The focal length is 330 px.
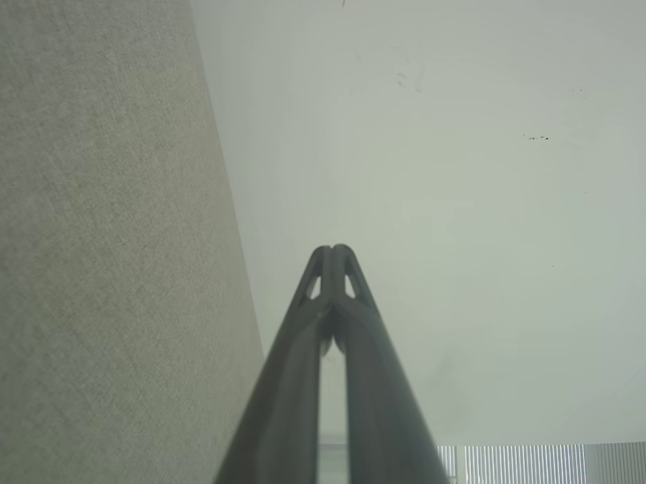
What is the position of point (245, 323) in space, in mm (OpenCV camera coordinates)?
(-106, 111, 463)

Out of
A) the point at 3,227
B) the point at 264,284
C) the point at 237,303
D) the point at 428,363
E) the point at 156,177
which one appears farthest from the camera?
the point at 428,363

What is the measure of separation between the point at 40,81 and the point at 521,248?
0.785m

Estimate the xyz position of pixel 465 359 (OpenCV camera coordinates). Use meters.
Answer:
(0.401, 0.334, 0.912)

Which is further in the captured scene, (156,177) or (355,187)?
(355,187)

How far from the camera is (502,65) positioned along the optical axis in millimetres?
490

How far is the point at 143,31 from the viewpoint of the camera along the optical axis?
228 mm

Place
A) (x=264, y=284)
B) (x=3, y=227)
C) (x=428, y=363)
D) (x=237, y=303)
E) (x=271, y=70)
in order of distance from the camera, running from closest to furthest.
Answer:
(x=3, y=227) → (x=237, y=303) → (x=271, y=70) → (x=264, y=284) → (x=428, y=363)

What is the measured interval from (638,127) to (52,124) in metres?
0.803

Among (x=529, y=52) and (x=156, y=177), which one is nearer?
(x=156, y=177)

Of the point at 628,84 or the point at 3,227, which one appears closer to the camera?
the point at 3,227

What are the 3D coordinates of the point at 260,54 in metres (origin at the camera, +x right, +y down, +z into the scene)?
(-0.098, -0.292, 0.502)

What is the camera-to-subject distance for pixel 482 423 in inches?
38.91

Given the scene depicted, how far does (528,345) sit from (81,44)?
3.460 ft

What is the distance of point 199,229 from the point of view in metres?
0.318

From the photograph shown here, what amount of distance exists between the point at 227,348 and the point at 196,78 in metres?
0.289

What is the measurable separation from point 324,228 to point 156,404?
476 mm

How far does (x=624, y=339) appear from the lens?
2.643 feet

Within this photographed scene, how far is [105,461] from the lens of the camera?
0.200 m

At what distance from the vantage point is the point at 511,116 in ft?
1.752

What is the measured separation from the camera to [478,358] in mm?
907

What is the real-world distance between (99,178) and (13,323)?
8.5cm

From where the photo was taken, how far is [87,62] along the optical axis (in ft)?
0.587
